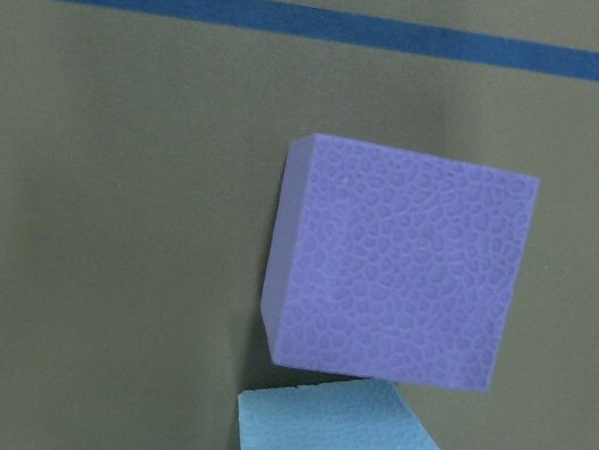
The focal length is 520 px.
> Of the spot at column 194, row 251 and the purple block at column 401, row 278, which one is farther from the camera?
The spot at column 194, row 251.
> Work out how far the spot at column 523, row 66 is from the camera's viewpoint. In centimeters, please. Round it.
Approximately 19 cm.
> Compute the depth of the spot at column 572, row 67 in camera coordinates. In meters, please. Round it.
Approximately 0.20 m.
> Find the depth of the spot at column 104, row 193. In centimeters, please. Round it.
Approximately 18 cm.
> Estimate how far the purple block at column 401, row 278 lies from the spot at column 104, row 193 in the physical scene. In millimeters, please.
Approximately 107 mm.
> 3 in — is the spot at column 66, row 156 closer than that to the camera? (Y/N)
N.
